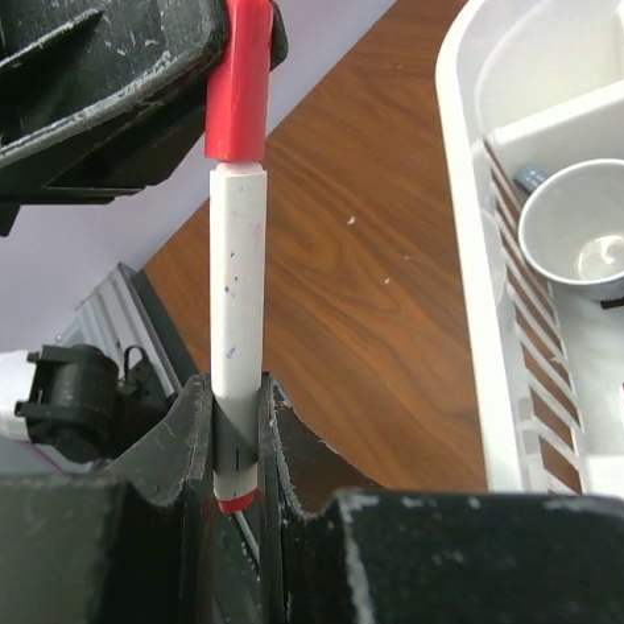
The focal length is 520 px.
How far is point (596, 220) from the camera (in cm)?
31.3
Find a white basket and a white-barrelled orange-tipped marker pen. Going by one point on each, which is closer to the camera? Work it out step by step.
White basket: at (545, 79), depth ~ 32.4 cm
White-barrelled orange-tipped marker pen: at (238, 86), depth ~ 9.8 cm
Depths: 9.8 < 32.4
Closer: white-barrelled orange-tipped marker pen
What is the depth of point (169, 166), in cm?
15.8
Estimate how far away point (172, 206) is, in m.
0.708
